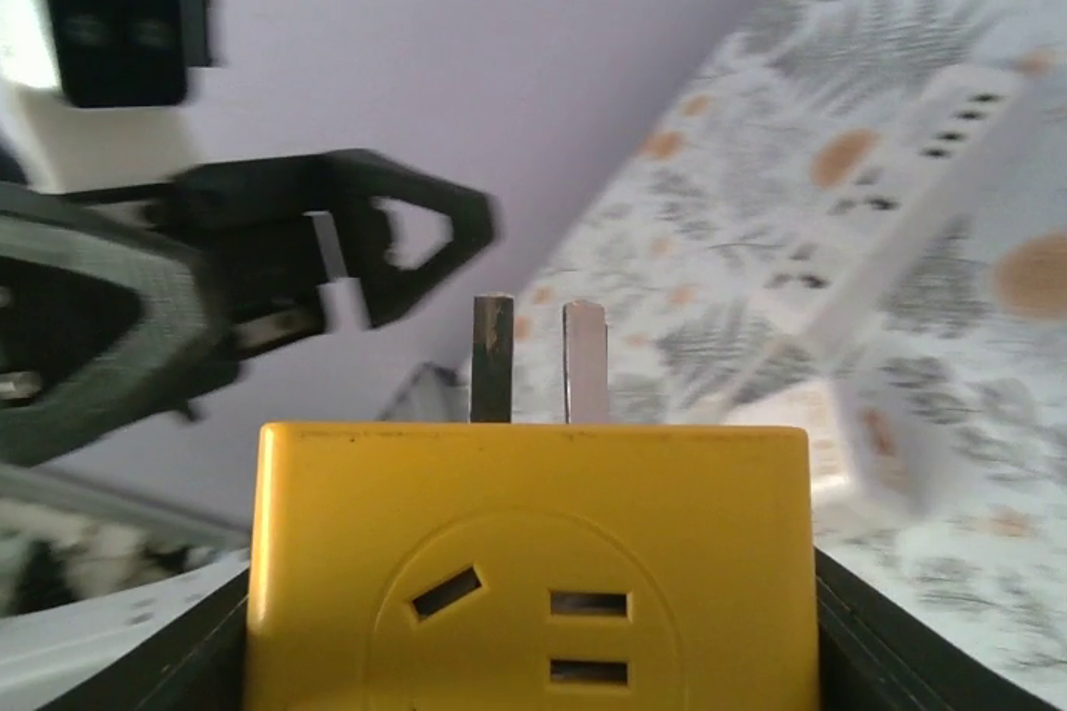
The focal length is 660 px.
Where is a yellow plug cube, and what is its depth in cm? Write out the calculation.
Location: (555, 568)
Endpoints: (253, 567), (813, 567)
Span in pixels = 813 − 253 = 560 px
Physical span ≈ 5.7 cm
Depth = focal length × physical span ÷ span in pixels = 660 × 5.7 ÷ 560 = 6.7 cm
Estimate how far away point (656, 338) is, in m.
0.459
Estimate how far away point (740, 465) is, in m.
0.067
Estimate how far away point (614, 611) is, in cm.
6.5
